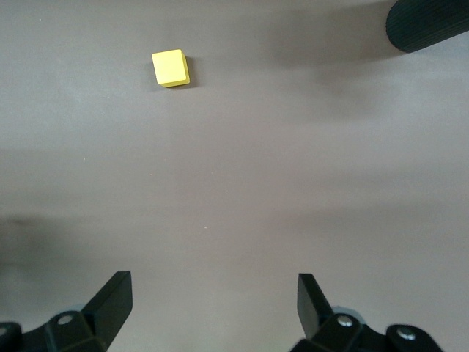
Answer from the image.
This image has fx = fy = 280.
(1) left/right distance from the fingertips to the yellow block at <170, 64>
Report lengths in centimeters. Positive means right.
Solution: -9.4
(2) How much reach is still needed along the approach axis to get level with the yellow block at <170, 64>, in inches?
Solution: 12.8
